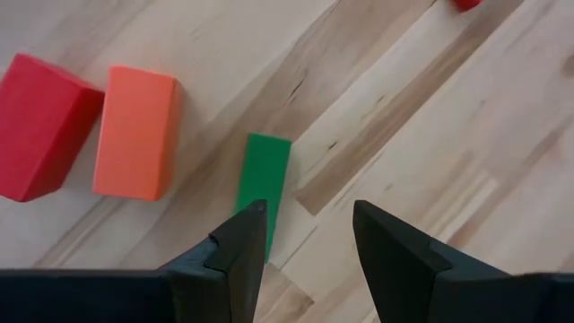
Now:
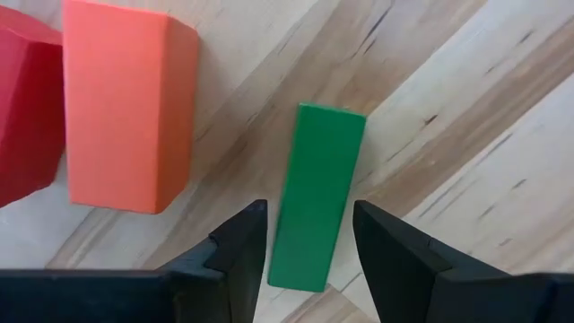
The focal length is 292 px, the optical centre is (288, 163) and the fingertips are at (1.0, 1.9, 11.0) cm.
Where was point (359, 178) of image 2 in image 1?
[288, 184]
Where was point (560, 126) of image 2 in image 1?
[406, 151]
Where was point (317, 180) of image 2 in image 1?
[262, 183]
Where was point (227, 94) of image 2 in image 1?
[201, 127]
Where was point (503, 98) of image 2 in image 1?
[372, 133]
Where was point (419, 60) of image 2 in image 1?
[322, 110]
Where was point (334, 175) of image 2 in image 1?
[272, 180]
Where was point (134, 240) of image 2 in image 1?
[125, 230]
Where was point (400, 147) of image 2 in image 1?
[314, 163]
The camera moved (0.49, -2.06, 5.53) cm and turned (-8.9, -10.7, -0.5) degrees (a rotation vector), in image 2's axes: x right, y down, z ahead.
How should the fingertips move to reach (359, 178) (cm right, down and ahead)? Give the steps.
Match in image 1: (288, 184)
Lens distortion: small
Corrected for the turn = (288, 184) rotated by (8.9, 10.7, 0.5) degrees = (343, 139)
Shift in y = 139 − 178 = -39 px
Pixels from centre = 139 − 163 = -24 px
Depth = (focal length × move down − pixels from centre × move ahead) / shift = (292 × (-2.06) − (-24) × 5.53) / (-39) = (-601.52 − (-132.72)) / (-39) = -468.8 / (-39) = 12.0 cm
Right of the camera = (x − centre x) × depth / focal length = (359 − 288) × 12.0 / 292 = 2.9 cm
Down from the camera = (y − centre y) × depth / focal length = (178 − 163) × 12.0 / 292 = 0.6 cm
From the fingertips = (right, down, depth) − fingertips = (2.9, 0.6, 12.0) − (1.0, 1.9, 11.0) = (1.9, -1.3, 1.0) cm
Between the fingers? maybe
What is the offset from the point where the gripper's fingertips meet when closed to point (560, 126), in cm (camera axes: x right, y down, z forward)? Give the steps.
Match in image 1: (406, 151)
Lens distortion: small
Corrected for the turn = (406, 151) rotated by (8.9, 10.7, 0.5) degrees = (479, 103)
Shift in x = 479 − 560 = -81 px
Pixels from centre = 479 − 288 = 191 px
Depth = (focal length × move right − pixels from centre × move ahead) / shift = (292 × 0.49 − 191 × 5.53) / (-81) = (143.08 − 1056.23) / (-81) = -913.15 / (-81) = 11.3 cm
Right of the camera ≈ 10.7 cm
Down from the camera ≈ -1.5 cm
From the fingertips = (right, down, depth) − fingertips = (10.7, -1.5, 11.3) − (1.0, 1.9, 11.0) = (9.7, -3.4, 0.3) cm
Between the fingers? no
